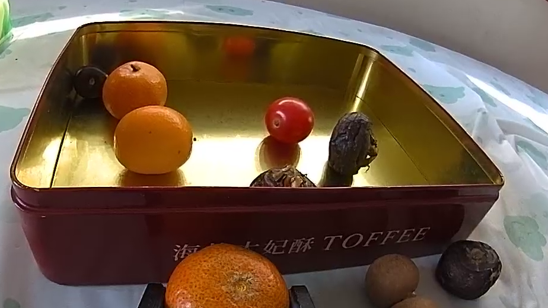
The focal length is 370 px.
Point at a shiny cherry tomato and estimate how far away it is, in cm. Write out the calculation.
Position in the image: (287, 119)
Opposite edges: (264, 120), (314, 120)
Apparent span = 314 − 264 = 50 px
Real span ≈ 3.0 cm
Distance = focal length × real span / apparent span = 370 × 3.0 / 50 = 22.2 cm
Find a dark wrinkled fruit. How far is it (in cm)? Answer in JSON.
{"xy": [468, 267], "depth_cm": 15.0}
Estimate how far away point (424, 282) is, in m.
0.163
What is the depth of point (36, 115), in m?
0.138
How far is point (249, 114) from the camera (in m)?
0.250
